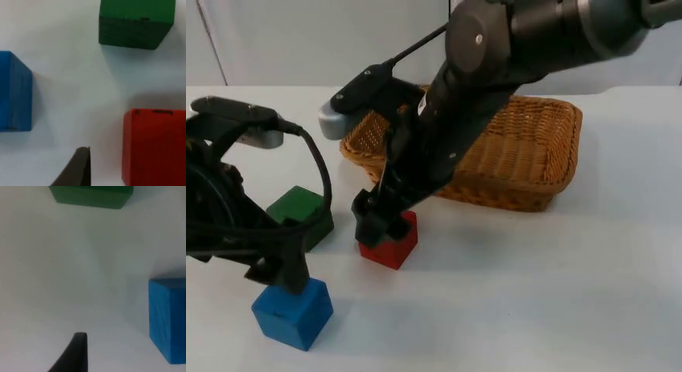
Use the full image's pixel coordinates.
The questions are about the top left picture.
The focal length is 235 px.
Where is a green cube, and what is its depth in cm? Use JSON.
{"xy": [136, 22], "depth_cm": 15.3}
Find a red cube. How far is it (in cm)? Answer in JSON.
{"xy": [167, 147], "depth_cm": 13.6}
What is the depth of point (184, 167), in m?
0.135
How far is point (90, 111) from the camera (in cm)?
18.8
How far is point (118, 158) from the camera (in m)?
0.183
